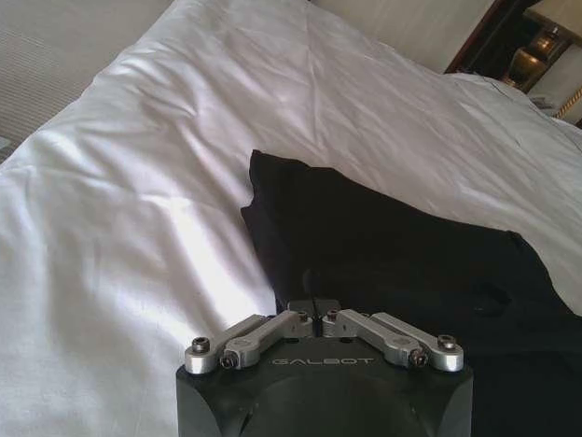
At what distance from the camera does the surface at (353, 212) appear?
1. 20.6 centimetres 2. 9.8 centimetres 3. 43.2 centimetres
3
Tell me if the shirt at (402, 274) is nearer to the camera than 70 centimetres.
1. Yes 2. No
1
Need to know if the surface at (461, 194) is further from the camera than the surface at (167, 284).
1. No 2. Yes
2
